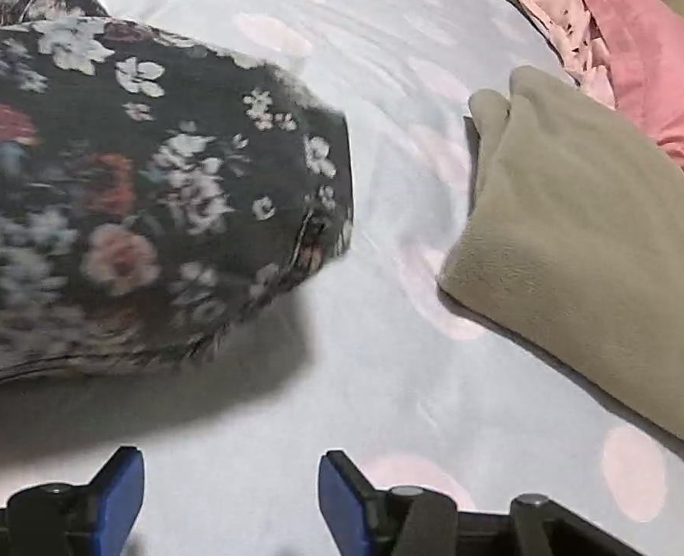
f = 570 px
Distance (point 643,197, point 553,84) (inches): 5.8
depth at point 643,197 (inches): 15.9
viewer distance to point 304,144 (inches): 7.5
less depth (point 553,84 vs point 631,382): point 631,382
camera range to point 459,315 (inches): 12.9
excess range of point 522,242 relative to point 362,372 (inches): 2.1
straight-line distance point 459,315 to point 304,144 (inches): 6.8
